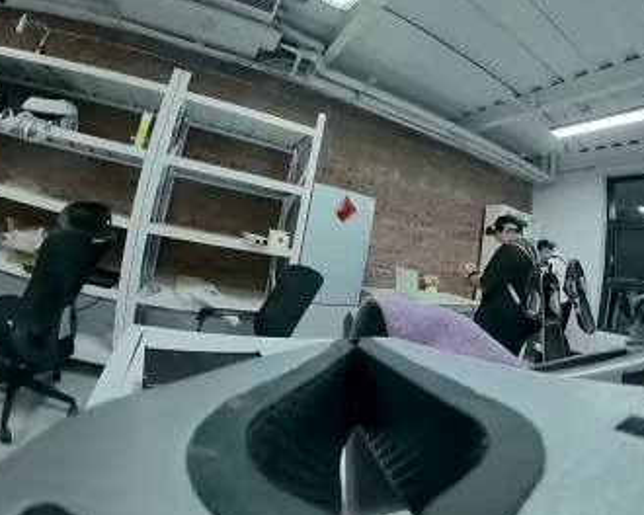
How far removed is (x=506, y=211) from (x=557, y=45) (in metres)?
2.205

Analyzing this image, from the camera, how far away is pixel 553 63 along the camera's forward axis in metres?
1.762

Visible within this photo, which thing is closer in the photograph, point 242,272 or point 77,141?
point 77,141

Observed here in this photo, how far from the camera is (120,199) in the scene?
2.150 metres

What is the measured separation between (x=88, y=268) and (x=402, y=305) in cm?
167.5

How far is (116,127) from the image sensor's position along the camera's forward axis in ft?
6.672

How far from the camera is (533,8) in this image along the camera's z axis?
1294 millimetres

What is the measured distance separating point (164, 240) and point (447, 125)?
9.705 ft

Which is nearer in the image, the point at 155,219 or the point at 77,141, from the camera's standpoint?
the point at 77,141

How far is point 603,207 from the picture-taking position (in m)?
3.166

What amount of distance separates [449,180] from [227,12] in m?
3.024

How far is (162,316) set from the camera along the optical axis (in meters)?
2.293

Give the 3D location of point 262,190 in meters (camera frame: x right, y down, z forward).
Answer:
(-0.495, -0.542, 2.368)

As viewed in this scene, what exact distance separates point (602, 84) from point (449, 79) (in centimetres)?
147.8

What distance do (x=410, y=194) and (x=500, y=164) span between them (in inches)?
63.57

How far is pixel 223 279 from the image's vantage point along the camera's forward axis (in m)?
2.525

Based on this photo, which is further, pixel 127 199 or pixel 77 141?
pixel 127 199

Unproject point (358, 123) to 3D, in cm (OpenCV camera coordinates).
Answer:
(36.8, -138.8, 284.7)

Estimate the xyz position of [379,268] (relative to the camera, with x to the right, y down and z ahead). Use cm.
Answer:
(60.8, 12.4, 313.5)

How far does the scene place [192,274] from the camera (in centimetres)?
242.1

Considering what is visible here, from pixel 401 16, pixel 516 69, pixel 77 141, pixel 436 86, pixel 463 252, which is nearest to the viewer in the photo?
pixel 77 141

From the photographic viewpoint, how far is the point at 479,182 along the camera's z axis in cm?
359.9

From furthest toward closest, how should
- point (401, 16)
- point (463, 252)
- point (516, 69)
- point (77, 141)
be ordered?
point (463, 252), point (516, 69), point (401, 16), point (77, 141)
